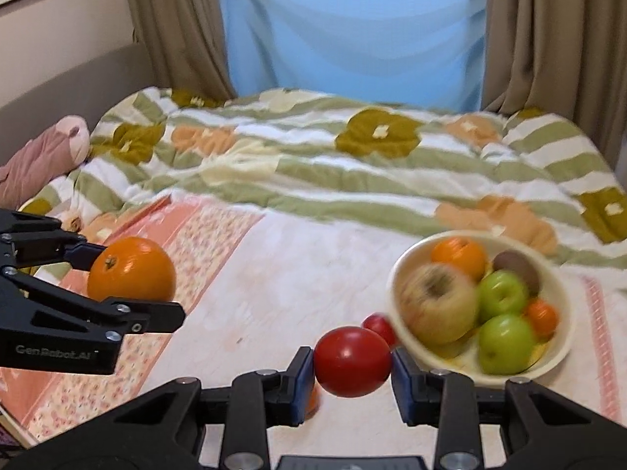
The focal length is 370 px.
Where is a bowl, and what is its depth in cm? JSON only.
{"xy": [553, 287], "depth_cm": 36.1}
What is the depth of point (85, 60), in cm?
103.9
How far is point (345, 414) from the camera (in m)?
0.301
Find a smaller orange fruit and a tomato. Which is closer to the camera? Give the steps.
Smaller orange fruit: at (463, 254), depth ≈ 36.6 cm
Tomato: at (351, 356), depth ≈ 13.2 cm
Comparison: 13.2 < 36.6
Closer to the camera: tomato
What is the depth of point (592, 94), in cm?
105.1
